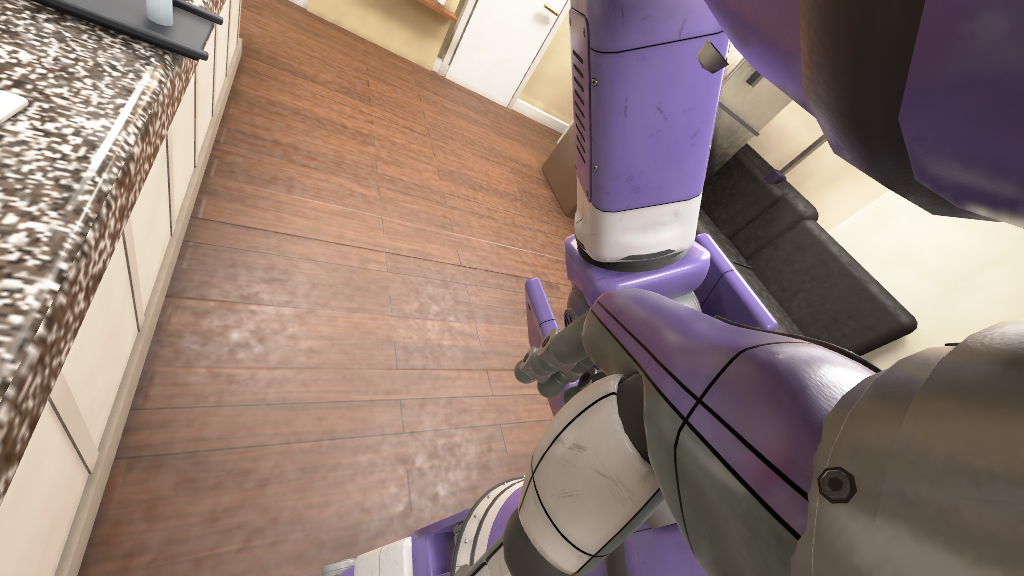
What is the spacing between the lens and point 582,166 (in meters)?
0.248

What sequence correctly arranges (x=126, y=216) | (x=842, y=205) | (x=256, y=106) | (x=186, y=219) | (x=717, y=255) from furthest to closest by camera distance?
(x=842, y=205)
(x=256, y=106)
(x=186, y=219)
(x=126, y=216)
(x=717, y=255)

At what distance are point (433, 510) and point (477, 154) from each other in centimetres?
280.8

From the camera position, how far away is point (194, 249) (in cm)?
151.2

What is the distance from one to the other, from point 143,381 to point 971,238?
14.674 ft

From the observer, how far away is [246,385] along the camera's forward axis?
51.85 inches

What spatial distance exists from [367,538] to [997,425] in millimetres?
1534

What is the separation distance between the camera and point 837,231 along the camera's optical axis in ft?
10.200

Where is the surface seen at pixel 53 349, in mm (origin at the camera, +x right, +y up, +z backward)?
(-352, -47, -289)

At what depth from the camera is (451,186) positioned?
9.198 ft

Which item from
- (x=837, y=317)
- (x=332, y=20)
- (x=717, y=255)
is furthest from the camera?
(x=332, y=20)

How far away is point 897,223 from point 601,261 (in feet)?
12.591

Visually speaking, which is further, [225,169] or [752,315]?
[225,169]

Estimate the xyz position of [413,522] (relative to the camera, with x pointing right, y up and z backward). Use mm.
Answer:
(-347, -827, -1329)

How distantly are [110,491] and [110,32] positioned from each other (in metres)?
1.162

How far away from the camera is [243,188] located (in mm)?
1816

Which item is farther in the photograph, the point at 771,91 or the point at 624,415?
the point at 771,91

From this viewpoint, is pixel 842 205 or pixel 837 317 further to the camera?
pixel 842 205

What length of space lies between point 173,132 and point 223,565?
130.2 cm

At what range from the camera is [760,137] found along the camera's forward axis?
12.444 ft

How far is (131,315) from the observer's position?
1.073m

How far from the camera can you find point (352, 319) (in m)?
1.693

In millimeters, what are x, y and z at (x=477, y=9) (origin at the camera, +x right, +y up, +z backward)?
(-334, 2695, -3648)
